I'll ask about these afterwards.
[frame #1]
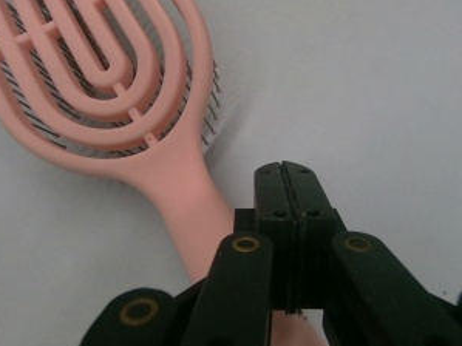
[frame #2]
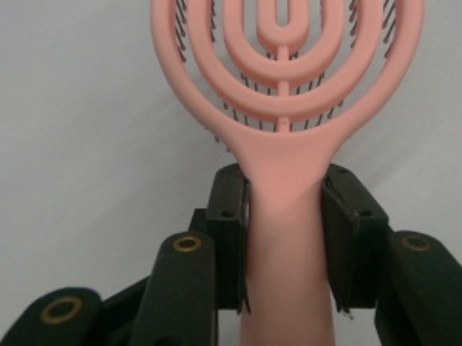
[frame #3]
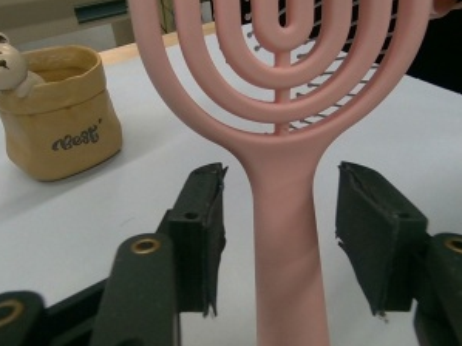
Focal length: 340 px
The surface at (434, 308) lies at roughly 65 mm from the camera.
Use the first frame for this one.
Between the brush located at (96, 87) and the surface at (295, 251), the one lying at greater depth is the brush located at (96, 87).
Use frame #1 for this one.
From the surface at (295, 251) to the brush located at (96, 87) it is 70 mm.
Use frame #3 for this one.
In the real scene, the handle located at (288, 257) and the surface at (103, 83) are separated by 212 mm, point to point.
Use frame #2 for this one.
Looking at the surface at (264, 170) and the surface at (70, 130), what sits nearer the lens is the surface at (264, 170).
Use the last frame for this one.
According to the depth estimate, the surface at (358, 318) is 179 mm from the camera.
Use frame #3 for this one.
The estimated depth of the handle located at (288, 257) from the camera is 95 mm.
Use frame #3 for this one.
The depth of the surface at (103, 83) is 251 mm.
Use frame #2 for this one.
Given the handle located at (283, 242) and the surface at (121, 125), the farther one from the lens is the surface at (121, 125).
